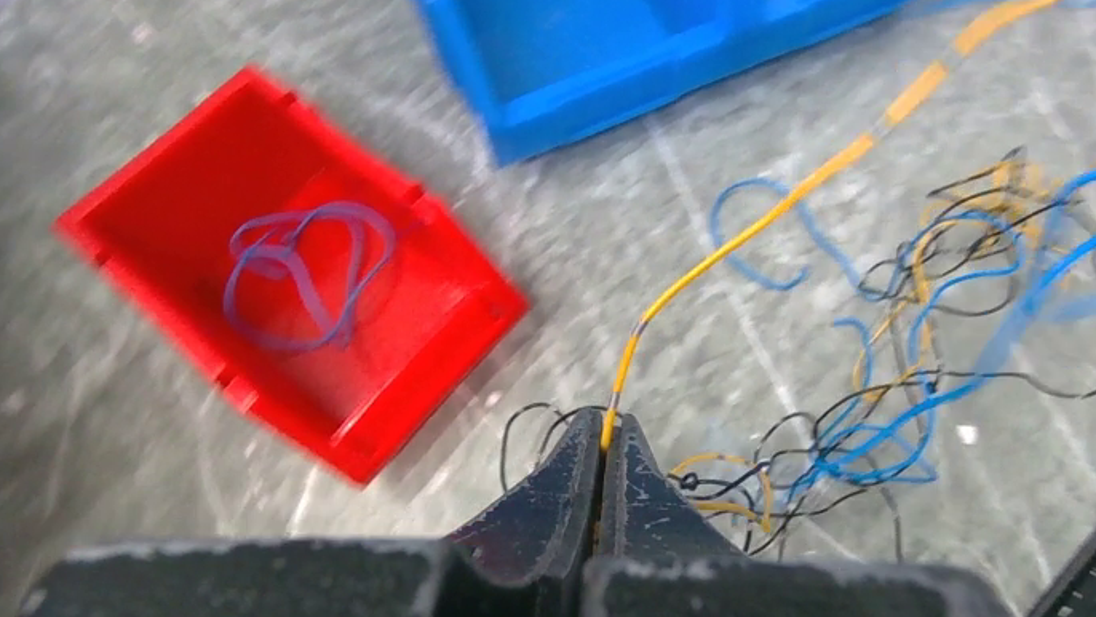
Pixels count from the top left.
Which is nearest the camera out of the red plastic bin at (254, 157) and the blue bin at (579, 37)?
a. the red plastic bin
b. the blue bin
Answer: a
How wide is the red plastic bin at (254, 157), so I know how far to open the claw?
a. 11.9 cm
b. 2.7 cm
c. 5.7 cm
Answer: a
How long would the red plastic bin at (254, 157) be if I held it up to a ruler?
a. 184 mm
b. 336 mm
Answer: a
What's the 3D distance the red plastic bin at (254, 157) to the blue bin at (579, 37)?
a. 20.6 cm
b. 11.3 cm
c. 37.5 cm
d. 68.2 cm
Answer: a
